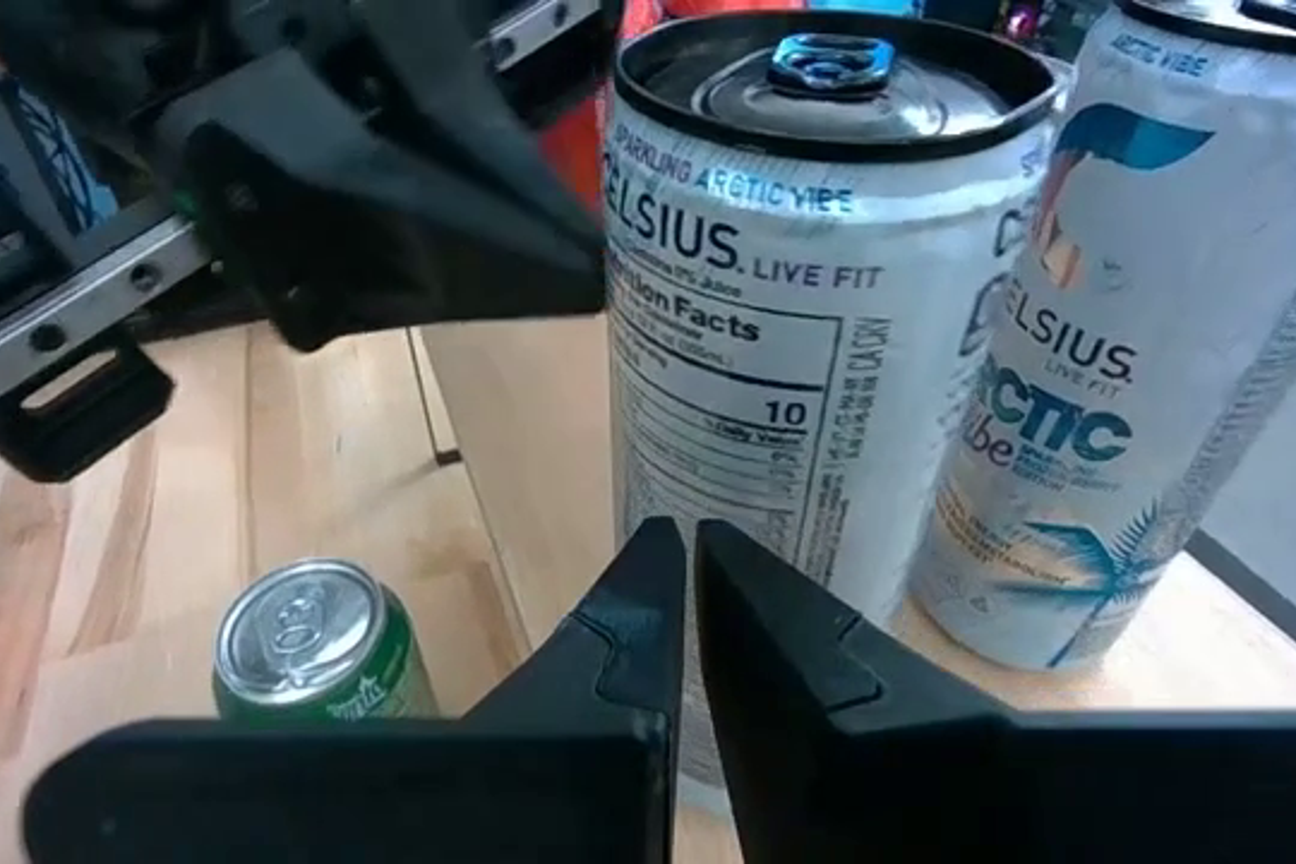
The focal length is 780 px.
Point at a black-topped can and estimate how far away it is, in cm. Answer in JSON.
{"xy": [829, 145], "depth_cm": 8.0}
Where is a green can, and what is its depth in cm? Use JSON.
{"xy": [315, 663], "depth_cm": 23.8}
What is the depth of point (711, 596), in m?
0.093
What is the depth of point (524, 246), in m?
0.137
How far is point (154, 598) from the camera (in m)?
0.406
